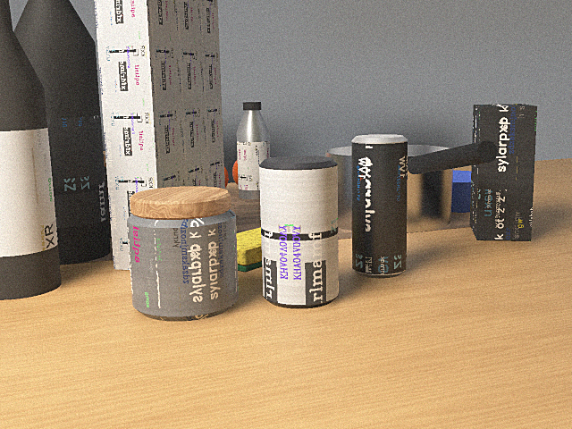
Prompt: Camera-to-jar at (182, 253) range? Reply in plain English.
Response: From the viewpoint of this photo, the jar at (182, 253) is 52.4 centimetres away.

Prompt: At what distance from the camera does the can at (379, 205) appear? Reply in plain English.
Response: The distance from the camera to the can at (379, 205) is 62.9 centimetres.

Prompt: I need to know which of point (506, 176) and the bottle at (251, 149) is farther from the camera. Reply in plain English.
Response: Comparing the bottle at (251, 149) and point (506, 176), the more distant object is the bottle at (251, 149).

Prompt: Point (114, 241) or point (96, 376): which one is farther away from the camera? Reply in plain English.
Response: Of point (114, 241) and point (96, 376), the one farther from the camera is point (114, 241).

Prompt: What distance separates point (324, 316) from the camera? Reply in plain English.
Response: From the lens, point (324, 316) is about 54.3 centimetres away.

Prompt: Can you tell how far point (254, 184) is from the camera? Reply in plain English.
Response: The camera is separated from point (254, 184) by 110.4 centimetres.

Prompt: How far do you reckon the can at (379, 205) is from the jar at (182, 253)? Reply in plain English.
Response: The segment joining the can at (379, 205) and the jar at (182, 253) has a length of 20.1 centimetres.

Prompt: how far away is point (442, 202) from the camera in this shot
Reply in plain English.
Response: As far as I can tell, point (442, 202) is 85.4 centimetres from the camera.

